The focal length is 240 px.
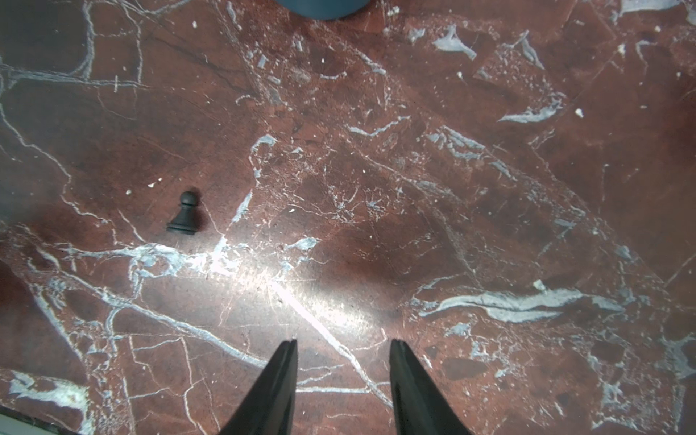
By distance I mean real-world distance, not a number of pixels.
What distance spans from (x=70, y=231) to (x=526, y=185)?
0.947 ft

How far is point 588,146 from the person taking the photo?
149mm

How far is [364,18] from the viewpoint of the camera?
14.3 centimetres

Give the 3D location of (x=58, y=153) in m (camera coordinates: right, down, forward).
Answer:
(-0.176, -0.035, 0.152)

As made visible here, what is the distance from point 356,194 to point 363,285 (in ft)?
0.180

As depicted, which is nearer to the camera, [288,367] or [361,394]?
[288,367]

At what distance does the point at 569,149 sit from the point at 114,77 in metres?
0.280

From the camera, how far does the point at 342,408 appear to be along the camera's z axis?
0.164 meters

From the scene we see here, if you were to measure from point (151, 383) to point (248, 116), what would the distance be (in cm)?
17.7

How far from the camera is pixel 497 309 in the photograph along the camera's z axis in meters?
0.158

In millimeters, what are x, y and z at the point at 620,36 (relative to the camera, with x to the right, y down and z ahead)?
(164, -97, 143)

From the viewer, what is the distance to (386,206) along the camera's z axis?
153 mm

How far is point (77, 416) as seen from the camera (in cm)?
16.6

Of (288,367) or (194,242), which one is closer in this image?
(288,367)

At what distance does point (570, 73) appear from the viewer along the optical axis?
14.5 centimetres

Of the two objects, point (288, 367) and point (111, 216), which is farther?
point (111, 216)

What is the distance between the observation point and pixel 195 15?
144mm

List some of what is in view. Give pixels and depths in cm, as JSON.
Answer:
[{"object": "black pawn", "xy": [183, 212], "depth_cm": 14.5}]
